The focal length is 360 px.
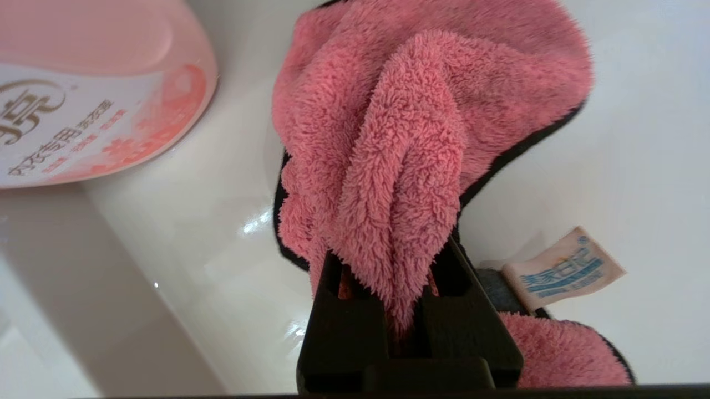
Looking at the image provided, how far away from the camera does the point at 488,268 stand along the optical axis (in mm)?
177

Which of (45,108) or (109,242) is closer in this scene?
(45,108)

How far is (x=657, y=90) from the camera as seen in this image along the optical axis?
0.511 ft

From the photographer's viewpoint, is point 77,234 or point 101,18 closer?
point 101,18

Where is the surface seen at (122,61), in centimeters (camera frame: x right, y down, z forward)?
(-8.5, -5.1, 12.9)

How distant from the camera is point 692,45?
15.2 cm

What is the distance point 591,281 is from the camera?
16.9 centimetres

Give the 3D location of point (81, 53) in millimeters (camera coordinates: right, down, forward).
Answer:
(-89, -48, 114)

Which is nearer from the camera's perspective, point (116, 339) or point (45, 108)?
point (45, 108)

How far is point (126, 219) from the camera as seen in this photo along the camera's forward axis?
20.0cm

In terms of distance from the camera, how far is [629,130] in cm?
15.9

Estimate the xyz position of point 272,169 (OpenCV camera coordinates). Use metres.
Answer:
(-0.045, -0.017, 0.188)

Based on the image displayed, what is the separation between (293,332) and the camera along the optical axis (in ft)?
0.65

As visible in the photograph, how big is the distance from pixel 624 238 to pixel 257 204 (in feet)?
0.59

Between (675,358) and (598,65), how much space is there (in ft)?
0.47

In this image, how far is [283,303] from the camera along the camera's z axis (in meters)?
0.20

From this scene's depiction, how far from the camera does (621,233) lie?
16.5 cm

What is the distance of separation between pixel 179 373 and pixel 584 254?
0.22m

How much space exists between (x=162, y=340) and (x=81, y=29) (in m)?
0.16

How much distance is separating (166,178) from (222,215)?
0.123 ft

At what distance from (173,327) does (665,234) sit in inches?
10.18
